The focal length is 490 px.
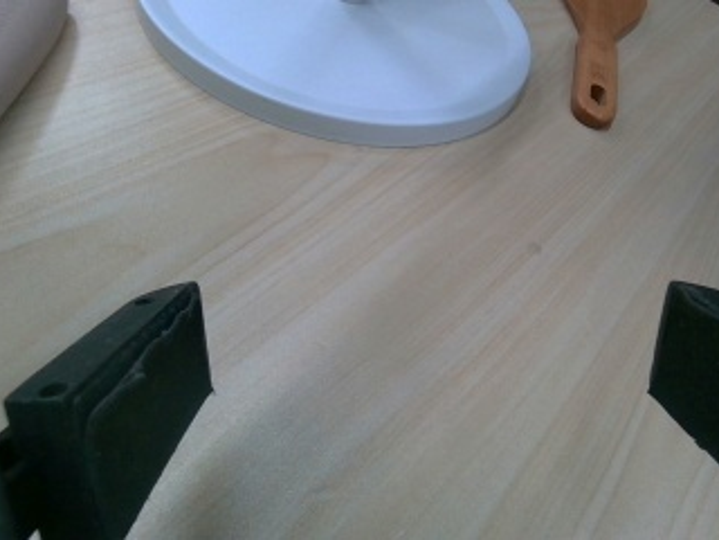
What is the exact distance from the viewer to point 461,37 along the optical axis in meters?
0.256

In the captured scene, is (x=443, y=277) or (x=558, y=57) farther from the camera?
(x=558, y=57)

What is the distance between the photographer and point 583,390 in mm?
164

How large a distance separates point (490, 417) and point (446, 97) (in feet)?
0.473

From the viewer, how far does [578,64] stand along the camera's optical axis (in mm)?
279

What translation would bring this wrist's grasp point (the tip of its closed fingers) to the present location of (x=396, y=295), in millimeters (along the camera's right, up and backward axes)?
(-2, -3, -57)

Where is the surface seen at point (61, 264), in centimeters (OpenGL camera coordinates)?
(-8.9, 0.2, -14.8)

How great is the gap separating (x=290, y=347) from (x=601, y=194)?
166mm

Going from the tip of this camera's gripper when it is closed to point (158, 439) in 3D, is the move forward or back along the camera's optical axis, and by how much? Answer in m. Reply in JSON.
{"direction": "back", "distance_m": 0.036}

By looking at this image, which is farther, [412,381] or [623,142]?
[623,142]

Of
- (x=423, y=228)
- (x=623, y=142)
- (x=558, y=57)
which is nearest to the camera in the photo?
(x=423, y=228)

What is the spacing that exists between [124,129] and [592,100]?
228 millimetres

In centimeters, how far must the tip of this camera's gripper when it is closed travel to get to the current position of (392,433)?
5.1

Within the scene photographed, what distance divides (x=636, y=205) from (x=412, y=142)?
0.114 m

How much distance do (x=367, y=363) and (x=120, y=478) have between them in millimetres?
93

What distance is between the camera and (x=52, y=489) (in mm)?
60

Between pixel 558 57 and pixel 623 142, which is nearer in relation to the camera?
pixel 623 142

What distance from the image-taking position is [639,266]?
0.204 metres

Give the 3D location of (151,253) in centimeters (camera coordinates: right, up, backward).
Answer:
(-6.6, 0.5, -15.7)

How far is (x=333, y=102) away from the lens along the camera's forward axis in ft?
0.666

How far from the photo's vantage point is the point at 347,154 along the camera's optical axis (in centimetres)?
20.2

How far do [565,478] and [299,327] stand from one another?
94 millimetres

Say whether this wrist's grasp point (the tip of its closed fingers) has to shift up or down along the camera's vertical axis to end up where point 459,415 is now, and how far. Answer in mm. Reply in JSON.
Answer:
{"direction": "down", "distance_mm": 38}

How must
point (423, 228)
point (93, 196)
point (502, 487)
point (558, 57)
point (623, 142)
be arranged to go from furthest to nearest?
point (558, 57), point (623, 142), point (423, 228), point (93, 196), point (502, 487)

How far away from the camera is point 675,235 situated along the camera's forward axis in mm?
221

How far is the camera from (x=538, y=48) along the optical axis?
0.953ft

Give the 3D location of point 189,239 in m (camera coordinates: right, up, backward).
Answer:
(-0.056, 0.010, -0.163)
